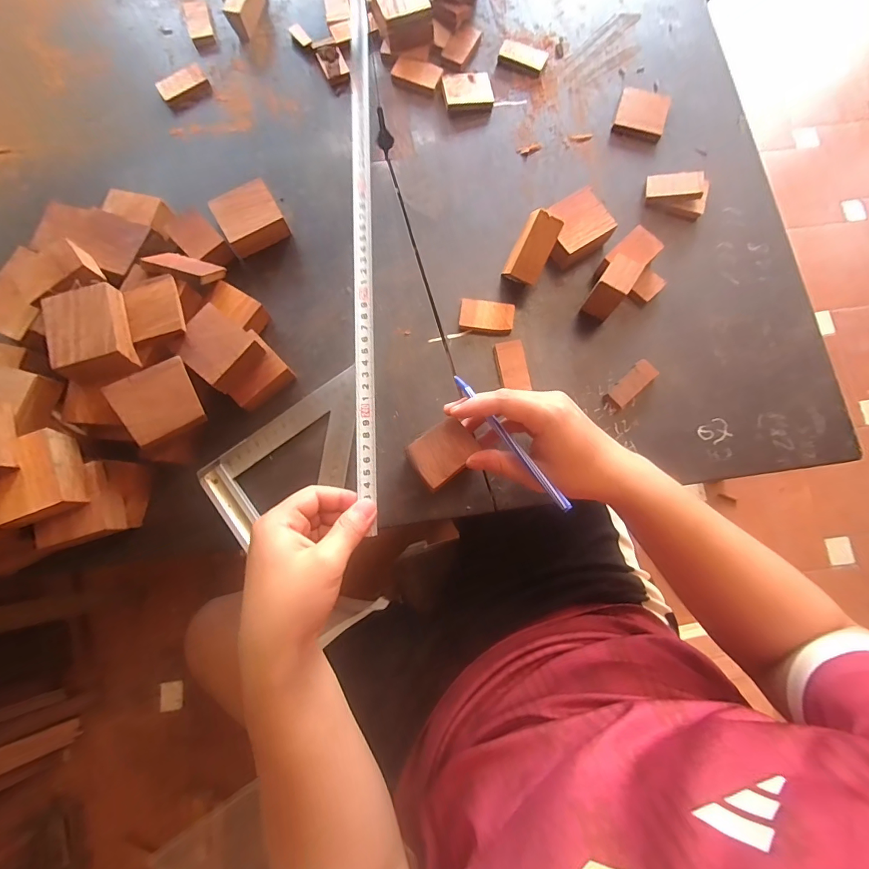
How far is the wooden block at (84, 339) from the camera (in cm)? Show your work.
Endpoints: (77, 289), (100, 382)
Real size ≈ 8.1 cm
Size in pixels = √((100 − 77)² + (382 − 289)²) = 96 px
Focal length ≈ 420 px
Depth = focal length × real size / size in pixels = 420 × 8.1 / 96 = 35.4 cm
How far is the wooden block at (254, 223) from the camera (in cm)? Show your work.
Endpoints: (234, 188), (265, 249)
Real size ≈ 7.2 cm
Size in pixels = √((265 − 234)² + (249 − 188)²) = 68 px
Depth = focal length × real size / size in pixels = 420 × 7.2 / 68 = 44.5 cm
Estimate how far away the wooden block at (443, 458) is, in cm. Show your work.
Endpoints: (418, 475), (471, 433)
Real size ≈ 5.8 cm
Size in pixels = √((471 − 418)² + (475 − 433)²) = 68 px
Depth = focal length × real size / size in pixels = 420 × 5.8 / 68 = 35.8 cm
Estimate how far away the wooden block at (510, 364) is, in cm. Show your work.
Endpoints: (506, 341), (517, 389)
Real size ≈ 5.0 cm
Size in pixels = √((517 − 506)² + (389 − 341)²) = 49 px
Depth = focal length × real size / size in pixels = 420 × 5.0 / 49 = 42.9 cm
